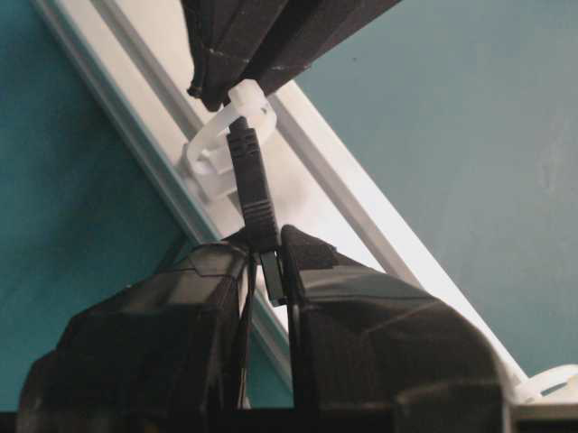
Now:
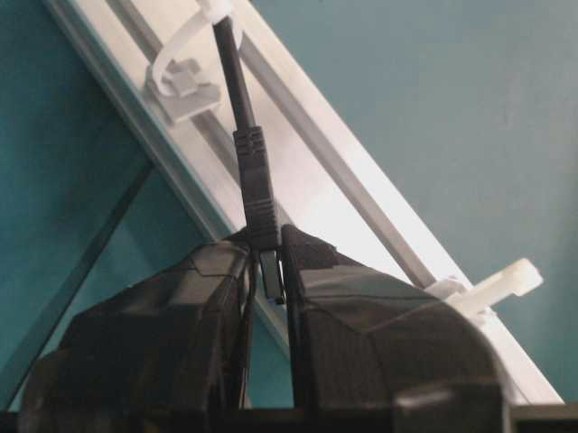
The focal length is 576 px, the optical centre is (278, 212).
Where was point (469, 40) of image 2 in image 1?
[505, 98]
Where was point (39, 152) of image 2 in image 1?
[71, 225]
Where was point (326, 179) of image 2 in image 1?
[366, 259]
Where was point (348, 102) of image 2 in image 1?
[383, 167]
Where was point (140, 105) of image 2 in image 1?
[175, 181]
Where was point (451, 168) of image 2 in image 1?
[489, 235]
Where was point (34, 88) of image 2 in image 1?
[66, 157]
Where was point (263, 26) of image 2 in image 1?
[300, 96]
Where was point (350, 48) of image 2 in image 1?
[385, 109]
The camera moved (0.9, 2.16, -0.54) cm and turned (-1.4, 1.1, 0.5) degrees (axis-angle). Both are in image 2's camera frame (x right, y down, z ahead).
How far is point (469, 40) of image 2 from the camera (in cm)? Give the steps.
Match in image 1: (505, 98)
Lens distortion: small
Corrected for the turn = (505, 98) rotated by (1.4, -1.1, -0.5) degrees = (492, 82)
Disparity in y = 82 - 40 = 42 px
Pixels from centre = 82 - 212 = -130 px
Depth = (focal length * move down - pixels from centre * move ahead) / disparity = (576 * 2.16 - (-130) * (-0.54)) / 42 = (1244.16 - 70.2) / 42 = 1173.96 / 42 = 28.0 cm
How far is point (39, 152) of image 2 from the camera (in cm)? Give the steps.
Match in image 1: (71, 225)
Lens distortion: small
Corrected for the turn = (71, 225) rotated by (1.4, -1.1, -0.5) degrees = (59, 213)
Disparity in y = 213 - 152 = 61 px
Pixels from centre = 213 - 212 = 1 px
Depth = (focal length * move down - pixels from centre * move ahead) / disparity = (576 * 2.16 - 1 * (-0.54)) / 61 = (1244.16 - (-0.54)) / 61 = 1244.7 / 61 = 20.4 cm
